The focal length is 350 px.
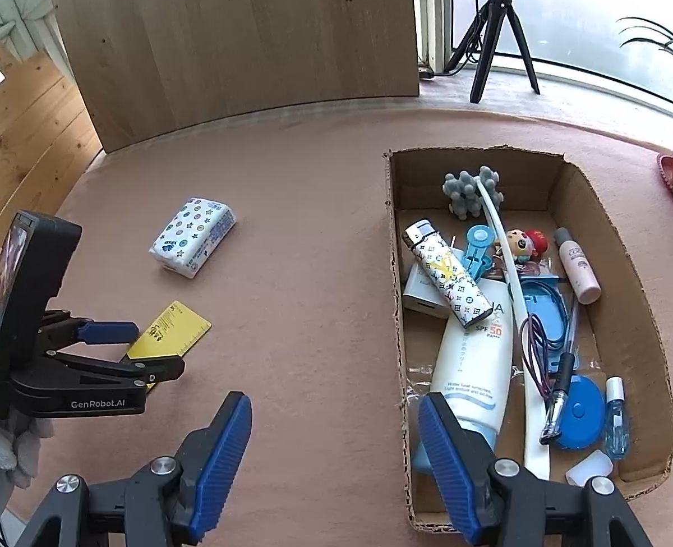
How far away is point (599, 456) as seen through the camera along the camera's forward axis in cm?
14.9

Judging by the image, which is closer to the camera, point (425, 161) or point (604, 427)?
point (604, 427)

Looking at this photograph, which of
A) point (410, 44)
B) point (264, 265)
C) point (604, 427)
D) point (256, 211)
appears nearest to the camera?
point (604, 427)

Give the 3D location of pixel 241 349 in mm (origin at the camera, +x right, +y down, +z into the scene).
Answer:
(-72, 57, 252)

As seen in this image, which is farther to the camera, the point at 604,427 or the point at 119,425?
the point at 119,425

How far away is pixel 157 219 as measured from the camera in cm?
36.2

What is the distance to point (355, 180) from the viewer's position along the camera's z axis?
344 millimetres

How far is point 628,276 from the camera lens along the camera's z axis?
177 mm

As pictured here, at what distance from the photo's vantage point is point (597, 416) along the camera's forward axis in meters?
0.162

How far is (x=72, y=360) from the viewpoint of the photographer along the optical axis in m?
0.162

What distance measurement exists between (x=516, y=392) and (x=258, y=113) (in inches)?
19.01

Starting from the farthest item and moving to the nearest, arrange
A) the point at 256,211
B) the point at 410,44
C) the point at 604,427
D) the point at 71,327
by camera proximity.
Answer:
the point at 410,44 → the point at 256,211 → the point at 71,327 → the point at 604,427

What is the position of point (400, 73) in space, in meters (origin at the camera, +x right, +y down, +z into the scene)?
(0.089, -0.284, 0.423)

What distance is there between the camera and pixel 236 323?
266 millimetres

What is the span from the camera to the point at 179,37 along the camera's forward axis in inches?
15.16

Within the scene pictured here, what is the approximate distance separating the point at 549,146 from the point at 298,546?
477 mm

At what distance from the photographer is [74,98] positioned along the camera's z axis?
46.8 cm

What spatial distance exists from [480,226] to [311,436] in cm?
19.0

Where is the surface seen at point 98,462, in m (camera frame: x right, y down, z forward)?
(-0.202, 0.153, 0.207)

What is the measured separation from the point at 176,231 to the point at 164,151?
246 mm

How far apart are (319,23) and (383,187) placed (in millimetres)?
268

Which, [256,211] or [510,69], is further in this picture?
[510,69]

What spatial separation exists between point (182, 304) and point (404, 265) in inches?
7.56
